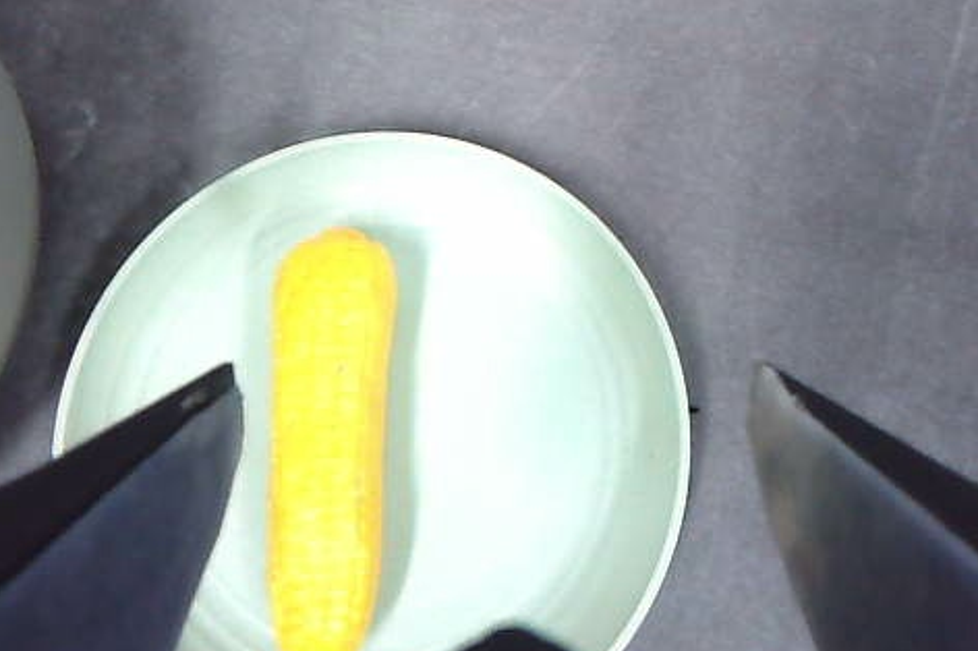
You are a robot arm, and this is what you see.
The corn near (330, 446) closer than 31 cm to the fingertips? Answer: yep
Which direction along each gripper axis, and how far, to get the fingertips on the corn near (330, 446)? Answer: left by 5.0 cm, down by 9.7 cm, forward by 12.1 cm
